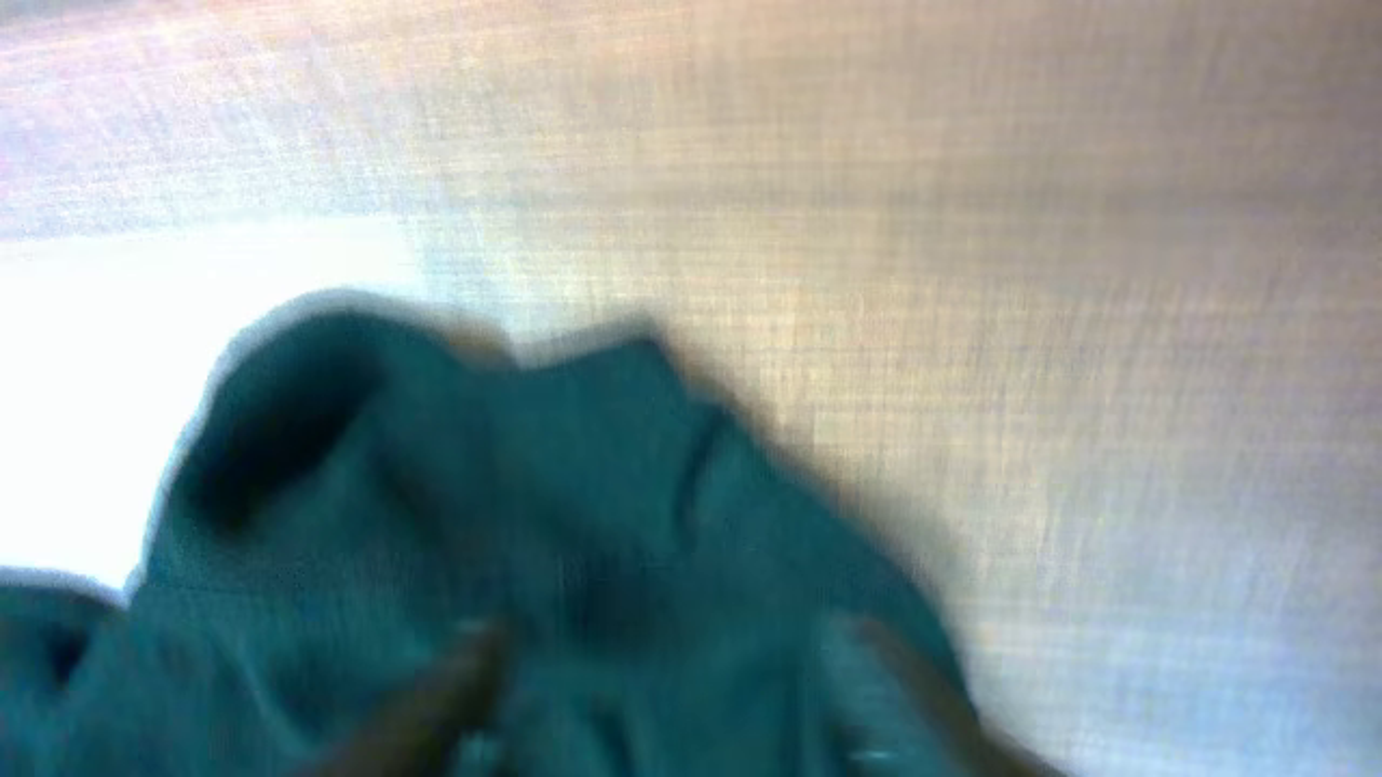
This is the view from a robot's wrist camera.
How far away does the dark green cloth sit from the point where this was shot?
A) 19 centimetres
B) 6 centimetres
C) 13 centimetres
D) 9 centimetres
A) 19 centimetres
